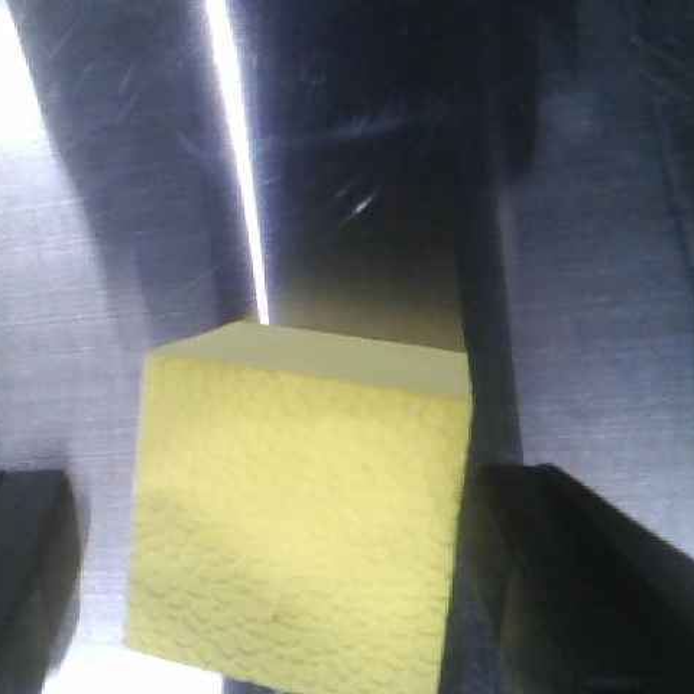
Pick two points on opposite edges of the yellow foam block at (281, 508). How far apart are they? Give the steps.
Real size ≈ 4.9 cm
Edge pixels: (135, 491), (454, 529)
Size in the image = √((454 - 135)² + (529 - 491)²) = 321 px
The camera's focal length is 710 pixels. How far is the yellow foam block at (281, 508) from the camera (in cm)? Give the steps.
Depth = focal length × real size / size in the image = 710 × 4.9 / 321 = 10.8 cm
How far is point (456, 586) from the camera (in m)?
0.165
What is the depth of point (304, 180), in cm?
18.2
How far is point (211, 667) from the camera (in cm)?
11.0
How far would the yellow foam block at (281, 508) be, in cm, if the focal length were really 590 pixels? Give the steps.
Depth = focal length × real size / size in the image = 590 × 4.9 / 321 = 9.0 cm
